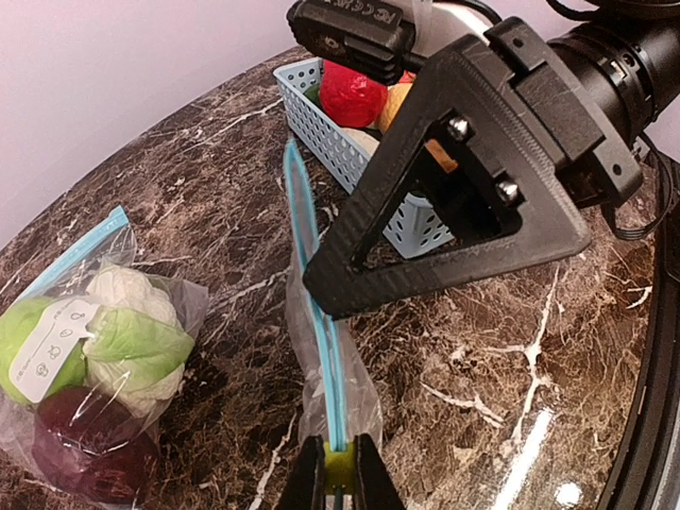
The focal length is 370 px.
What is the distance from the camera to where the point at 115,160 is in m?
0.461

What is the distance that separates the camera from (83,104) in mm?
421

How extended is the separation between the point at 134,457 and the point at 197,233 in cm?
24.0

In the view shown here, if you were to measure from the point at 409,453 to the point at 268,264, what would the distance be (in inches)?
8.00

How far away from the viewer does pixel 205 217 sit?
37.5cm

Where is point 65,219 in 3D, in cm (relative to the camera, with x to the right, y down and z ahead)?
(-35.3, -4.9, 39.5)

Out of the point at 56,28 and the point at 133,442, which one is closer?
the point at 133,442

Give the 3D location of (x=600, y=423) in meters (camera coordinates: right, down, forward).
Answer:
(0.219, 0.135, 0.217)

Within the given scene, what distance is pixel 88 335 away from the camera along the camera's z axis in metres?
0.182

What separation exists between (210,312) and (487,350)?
0.771 feet

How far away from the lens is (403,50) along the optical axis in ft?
0.416

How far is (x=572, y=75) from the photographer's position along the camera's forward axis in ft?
0.254

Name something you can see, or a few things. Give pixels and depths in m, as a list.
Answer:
- green apple (18,328): 0.172 m
- empty zip-top bag (342,395): 0.095 m

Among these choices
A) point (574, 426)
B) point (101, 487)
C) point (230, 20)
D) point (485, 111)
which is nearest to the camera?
point (485, 111)

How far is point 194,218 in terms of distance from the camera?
14.76 inches

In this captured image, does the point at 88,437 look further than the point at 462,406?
No

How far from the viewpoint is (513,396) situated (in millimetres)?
243

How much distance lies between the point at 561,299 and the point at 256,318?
27.7cm
